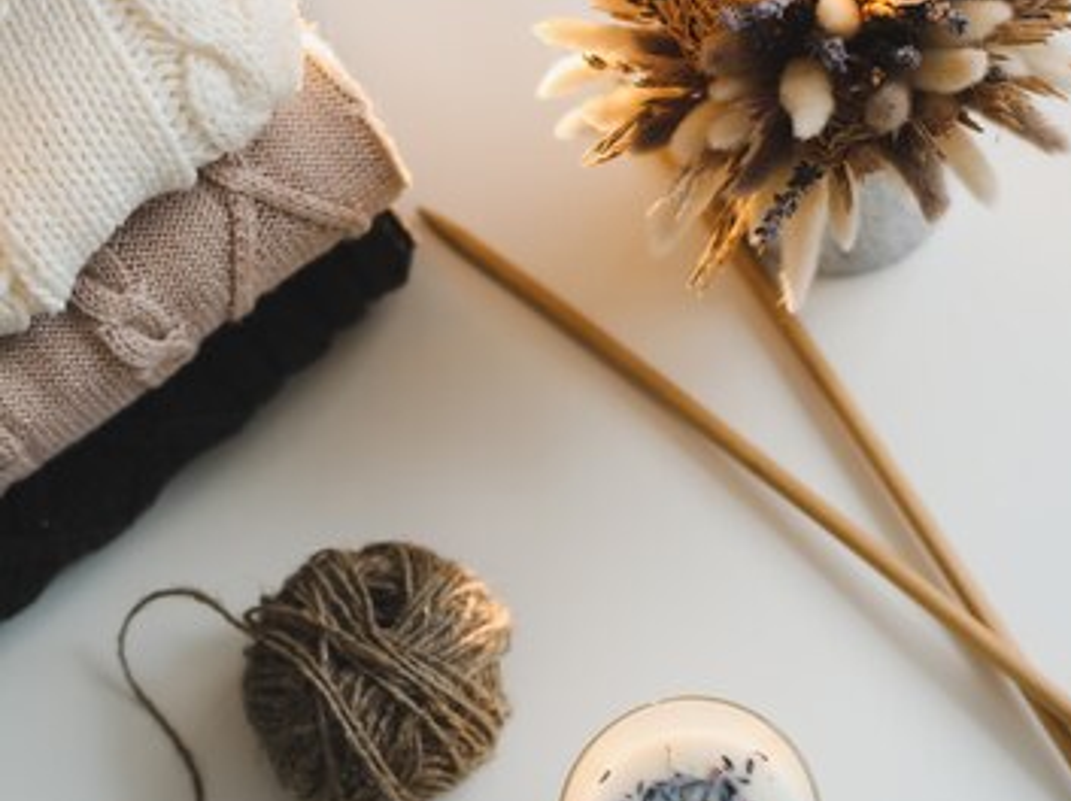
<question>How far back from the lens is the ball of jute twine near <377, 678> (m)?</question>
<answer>0.900</answer>
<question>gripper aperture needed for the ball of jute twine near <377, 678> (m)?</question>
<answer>0.082</answer>
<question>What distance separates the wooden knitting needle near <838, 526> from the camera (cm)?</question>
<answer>95.3</answer>
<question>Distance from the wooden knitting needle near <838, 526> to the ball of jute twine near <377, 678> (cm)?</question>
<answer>15.1</answer>
